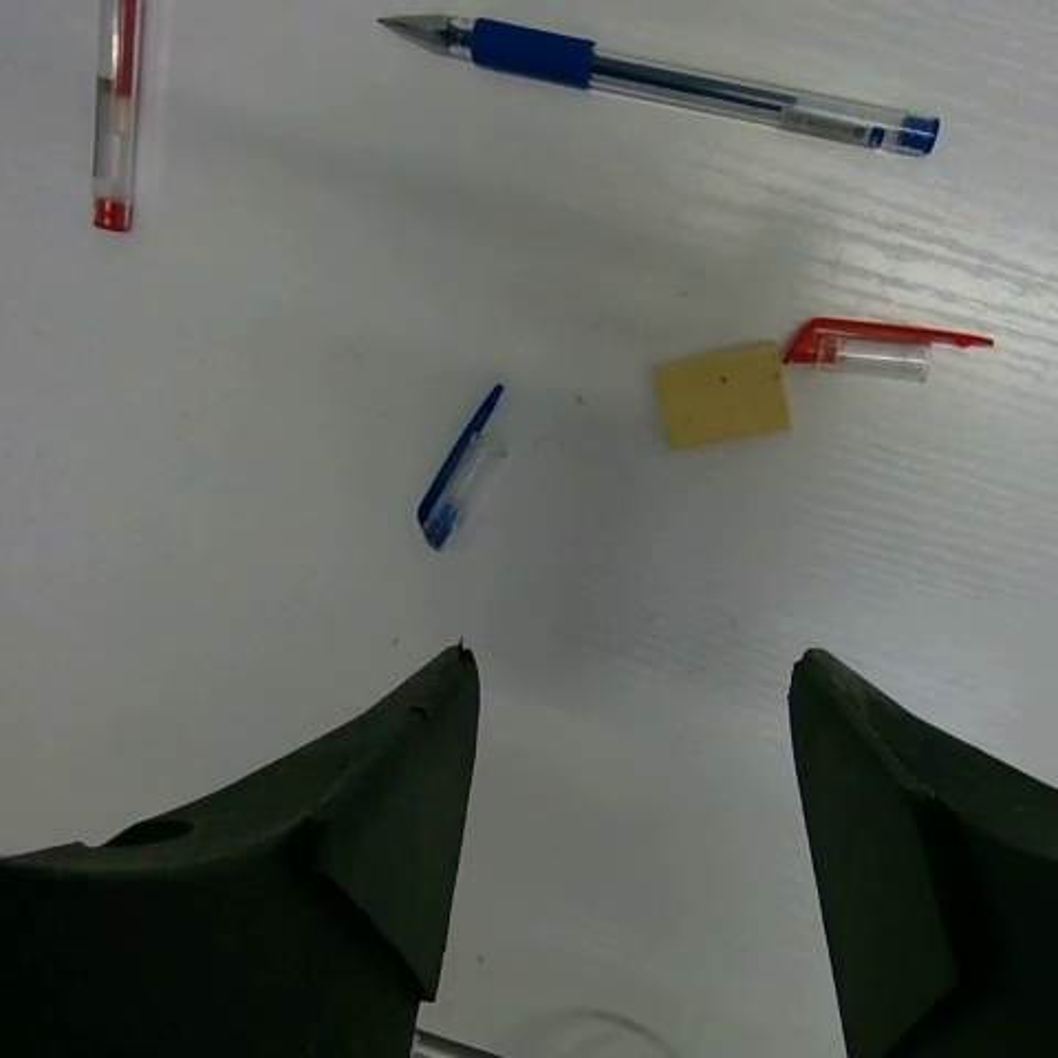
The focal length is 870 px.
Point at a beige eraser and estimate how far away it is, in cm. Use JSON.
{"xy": [726, 395], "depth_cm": 22.1}
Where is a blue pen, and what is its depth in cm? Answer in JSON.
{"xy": [499, 45], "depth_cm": 20.8}
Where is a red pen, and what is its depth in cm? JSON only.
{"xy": [122, 100], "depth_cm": 22.7}
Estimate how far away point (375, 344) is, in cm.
23.9
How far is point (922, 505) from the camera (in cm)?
23.3
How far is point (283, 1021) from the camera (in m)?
0.068
